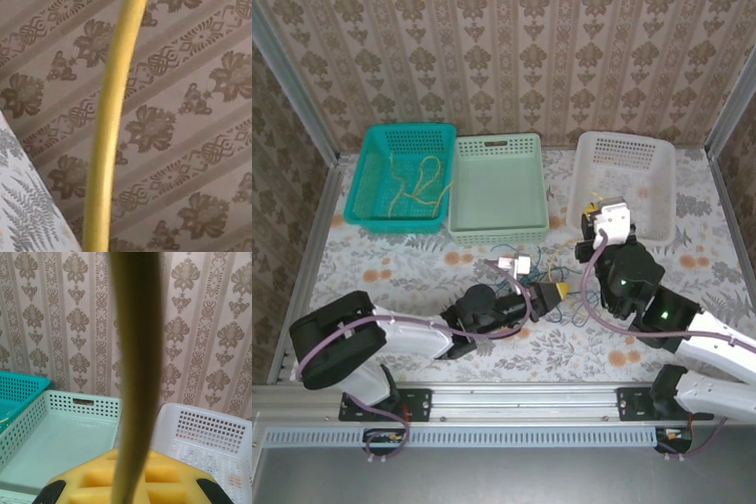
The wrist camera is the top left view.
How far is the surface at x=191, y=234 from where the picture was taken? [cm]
The camera sees the surface at x=191, y=234 at a depth of 61.2 cm.

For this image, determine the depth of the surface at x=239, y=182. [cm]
The surface at x=239, y=182 is at a depth of 59.9 cm.

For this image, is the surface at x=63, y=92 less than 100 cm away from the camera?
Yes.

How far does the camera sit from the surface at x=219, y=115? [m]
Relative to the camera, the surface at x=219, y=115 sits at a depth of 0.600 m.

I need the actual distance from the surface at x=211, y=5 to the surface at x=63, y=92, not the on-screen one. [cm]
The distance from the surface at x=211, y=5 to the surface at x=63, y=92 is 23.3 cm.

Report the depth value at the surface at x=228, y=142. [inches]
In this image, the depth of the surface at x=228, y=142 is roughly 23.6 in.

